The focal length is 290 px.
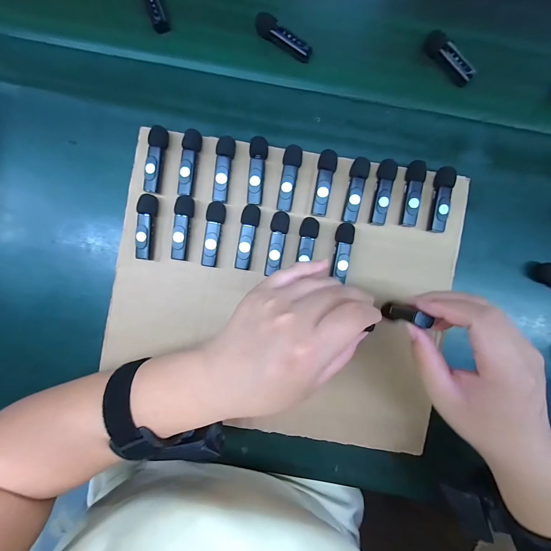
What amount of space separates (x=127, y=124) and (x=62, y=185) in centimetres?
9.6

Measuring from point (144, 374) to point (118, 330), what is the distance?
114 millimetres

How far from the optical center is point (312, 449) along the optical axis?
30.8 centimetres

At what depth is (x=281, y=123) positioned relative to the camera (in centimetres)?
31.1

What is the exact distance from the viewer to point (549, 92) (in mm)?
320

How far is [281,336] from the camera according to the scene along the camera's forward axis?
173mm

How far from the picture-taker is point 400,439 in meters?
0.31

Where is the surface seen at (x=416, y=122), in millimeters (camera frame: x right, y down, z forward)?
(147, -160, 300)

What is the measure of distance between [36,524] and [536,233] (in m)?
0.52

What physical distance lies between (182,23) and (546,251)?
1.532 feet

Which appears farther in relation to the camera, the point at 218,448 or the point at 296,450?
the point at 296,450

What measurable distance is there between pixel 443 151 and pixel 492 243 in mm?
110

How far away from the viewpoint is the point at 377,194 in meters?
0.29

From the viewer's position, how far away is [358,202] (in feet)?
0.94

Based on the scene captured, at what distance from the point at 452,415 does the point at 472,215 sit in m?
0.21

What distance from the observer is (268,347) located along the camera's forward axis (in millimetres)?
176

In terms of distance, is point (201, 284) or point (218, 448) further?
point (201, 284)

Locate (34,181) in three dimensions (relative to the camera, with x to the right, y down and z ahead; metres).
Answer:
(-0.259, -0.101, 0.310)

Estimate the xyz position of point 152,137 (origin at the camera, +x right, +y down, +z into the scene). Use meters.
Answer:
(-0.123, -0.138, 0.289)

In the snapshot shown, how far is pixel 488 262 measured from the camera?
30.8cm
